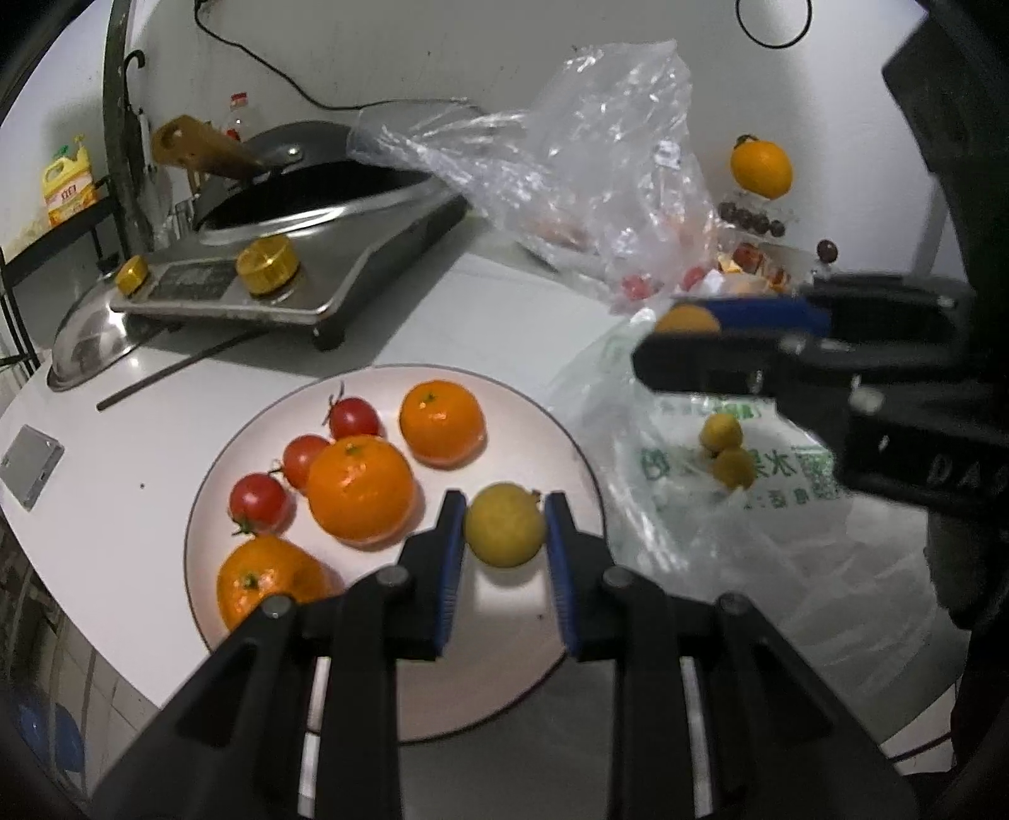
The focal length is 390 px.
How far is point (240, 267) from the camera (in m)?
0.182
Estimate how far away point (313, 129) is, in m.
0.334
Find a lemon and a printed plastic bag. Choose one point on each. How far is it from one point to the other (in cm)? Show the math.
Lemon: at (506, 525), depth ≈ 10.3 cm
Printed plastic bag: at (772, 553), depth ≈ 15.4 cm
Gap across the image ≈ 14.5 cm
Depth gap = 15.4 - 10.3 = 5.1 cm
Distance = sqrt(gap across the image^2 + depth gap^2) = sqrt(14.5^2 + 5.1^2) = 15.4 cm
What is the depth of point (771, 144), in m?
0.347
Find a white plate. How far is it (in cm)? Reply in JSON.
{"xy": [502, 647], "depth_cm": 12.2}
